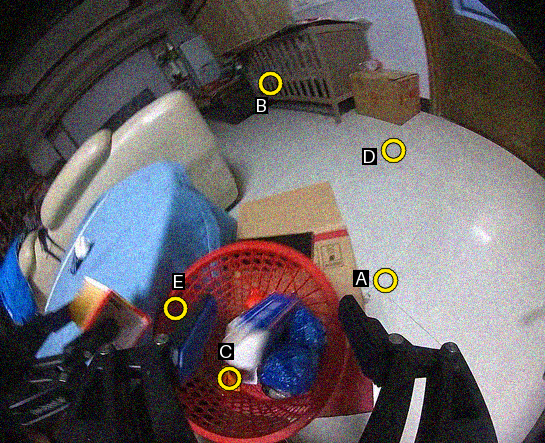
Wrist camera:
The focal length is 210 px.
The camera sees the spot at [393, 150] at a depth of 105.2 cm.
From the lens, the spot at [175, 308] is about 25.2 cm away.
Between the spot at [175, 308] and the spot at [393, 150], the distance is 134.1 cm.
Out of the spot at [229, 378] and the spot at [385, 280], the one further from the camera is the spot at [385, 280].
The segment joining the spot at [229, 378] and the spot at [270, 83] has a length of 227.5 cm.
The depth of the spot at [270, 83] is 168.2 cm.
